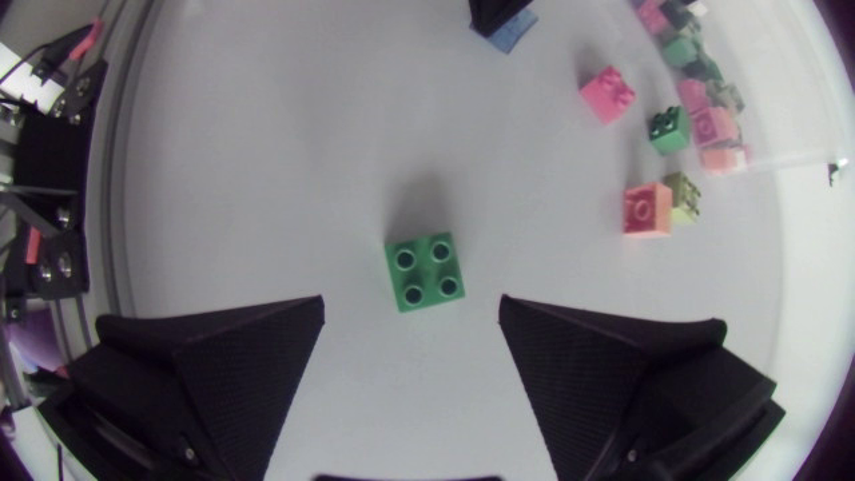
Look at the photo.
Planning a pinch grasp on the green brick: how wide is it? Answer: 0.031 m
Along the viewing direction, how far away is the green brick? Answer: 0.135 m
